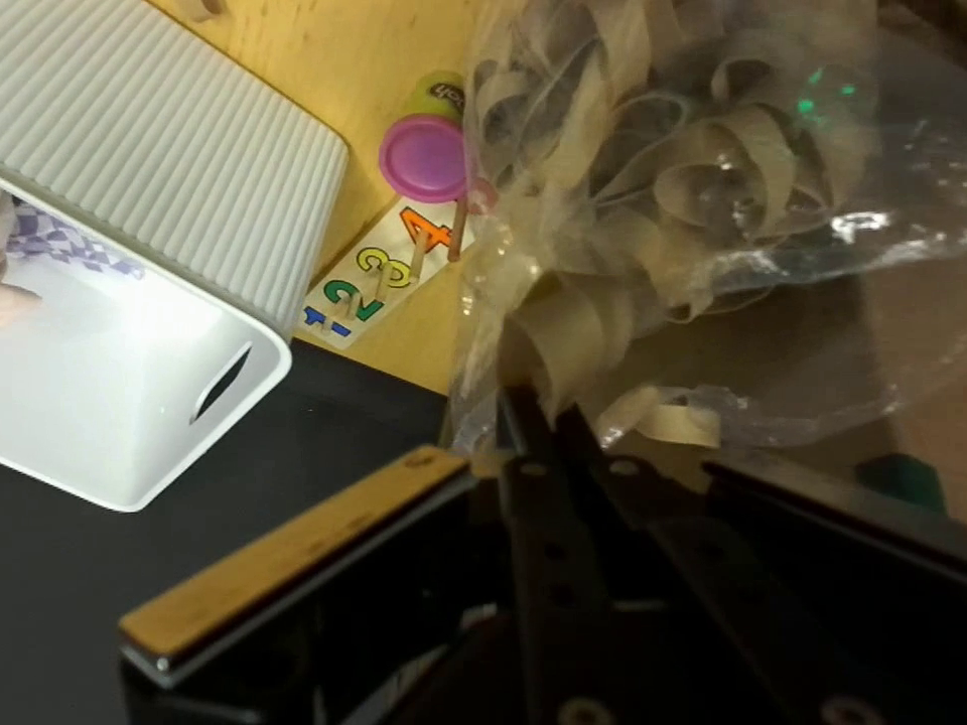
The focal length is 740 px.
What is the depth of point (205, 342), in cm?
55.1
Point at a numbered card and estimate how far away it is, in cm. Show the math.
Position in the image: (368, 285)
Edge pixels: (355, 244), (407, 296)
Size in pixels = √((407 − 355)² + (296 − 244)²) = 74 px
Actual size ≈ 5.3 cm
Distance from the camera = focal length × actual size / size in pixels = 740 × 5.3 / 74 = 53.0 cm
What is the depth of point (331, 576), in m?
0.097
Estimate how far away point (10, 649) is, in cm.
55.8
